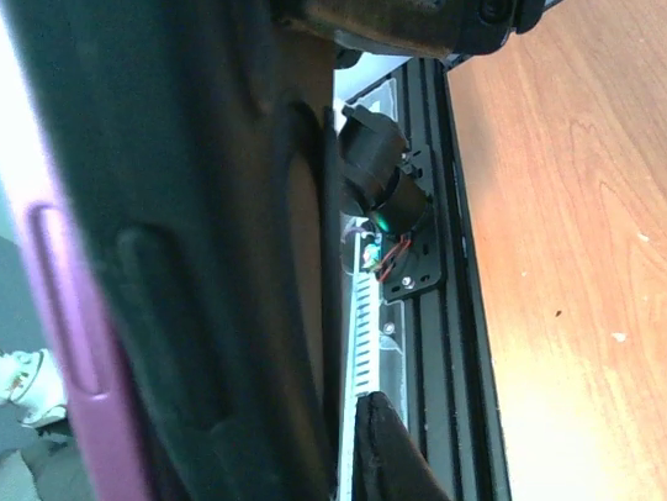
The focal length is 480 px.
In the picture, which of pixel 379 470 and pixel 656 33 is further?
pixel 656 33

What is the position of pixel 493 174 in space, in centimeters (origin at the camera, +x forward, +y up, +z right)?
(50.0, 7.9, 16.6)

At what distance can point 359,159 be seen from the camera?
43.7 centimetres

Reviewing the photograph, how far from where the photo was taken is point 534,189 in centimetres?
45.7

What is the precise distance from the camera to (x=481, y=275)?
0.448 meters

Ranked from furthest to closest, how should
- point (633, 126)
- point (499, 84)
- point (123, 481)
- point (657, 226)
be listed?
point (499, 84), point (633, 126), point (657, 226), point (123, 481)

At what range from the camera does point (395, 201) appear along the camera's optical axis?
0.489m

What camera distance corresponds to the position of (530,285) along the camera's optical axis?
1.344 feet

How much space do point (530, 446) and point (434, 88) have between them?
465 millimetres

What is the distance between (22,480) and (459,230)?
89.6 centimetres

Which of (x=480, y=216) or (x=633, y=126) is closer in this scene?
(x=633, y=126)

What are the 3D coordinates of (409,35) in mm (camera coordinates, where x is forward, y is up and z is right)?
(86, 39, 14)

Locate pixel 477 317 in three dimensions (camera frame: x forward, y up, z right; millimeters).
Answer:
(435, -60, 130)

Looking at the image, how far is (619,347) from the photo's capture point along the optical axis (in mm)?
340

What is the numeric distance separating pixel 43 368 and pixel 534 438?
2.860 ft

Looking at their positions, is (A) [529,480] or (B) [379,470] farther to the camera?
(A) [529,480]

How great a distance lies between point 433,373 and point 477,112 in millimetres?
313

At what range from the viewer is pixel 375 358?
18.93 inches

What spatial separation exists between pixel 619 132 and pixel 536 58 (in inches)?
6.48

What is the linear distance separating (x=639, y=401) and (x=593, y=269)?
0.347 ft

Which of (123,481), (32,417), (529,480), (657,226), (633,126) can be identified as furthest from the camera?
(32,417)

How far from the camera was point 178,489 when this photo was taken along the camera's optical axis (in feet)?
0.197

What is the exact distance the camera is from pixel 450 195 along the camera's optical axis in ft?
1.741
